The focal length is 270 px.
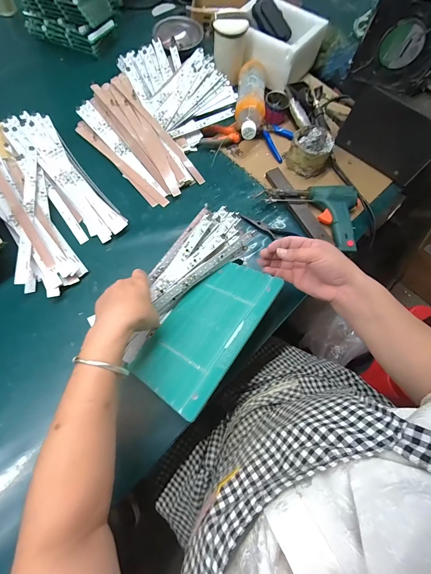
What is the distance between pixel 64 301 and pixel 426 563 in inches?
19.61

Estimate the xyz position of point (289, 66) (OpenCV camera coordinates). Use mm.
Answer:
(163, -487, 589)

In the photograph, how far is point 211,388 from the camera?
35.0cm

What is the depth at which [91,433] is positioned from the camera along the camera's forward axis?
0.887 feet

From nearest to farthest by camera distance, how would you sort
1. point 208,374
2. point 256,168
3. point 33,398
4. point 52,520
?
point 52,520 < point 208,374 < point 33,398 < point 256,168

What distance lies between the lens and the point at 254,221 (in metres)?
0.53

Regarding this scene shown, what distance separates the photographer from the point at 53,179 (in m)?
0.51

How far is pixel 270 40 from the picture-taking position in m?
0.58

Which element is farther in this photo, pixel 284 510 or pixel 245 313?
pixel 245 313

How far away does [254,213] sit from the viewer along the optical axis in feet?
1.78

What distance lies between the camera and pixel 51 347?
16.80 inches

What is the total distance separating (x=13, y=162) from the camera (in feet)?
1.69

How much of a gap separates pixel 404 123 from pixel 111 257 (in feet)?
1.95

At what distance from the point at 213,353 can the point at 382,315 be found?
23.6cm

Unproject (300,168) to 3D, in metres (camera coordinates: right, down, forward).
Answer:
(0.180, -0.251, 0.562)

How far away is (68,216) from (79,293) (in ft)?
0.54

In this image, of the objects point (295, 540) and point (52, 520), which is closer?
point (295, 540)

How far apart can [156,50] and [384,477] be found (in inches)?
33.15

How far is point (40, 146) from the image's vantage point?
1.692 feet

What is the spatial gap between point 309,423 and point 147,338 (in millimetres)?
271

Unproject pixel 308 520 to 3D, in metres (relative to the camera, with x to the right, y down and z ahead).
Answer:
(0.065, 0.165, 0.188)

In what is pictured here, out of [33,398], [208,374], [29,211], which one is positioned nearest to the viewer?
[208,374]

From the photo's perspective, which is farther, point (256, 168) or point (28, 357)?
point (256, 168)
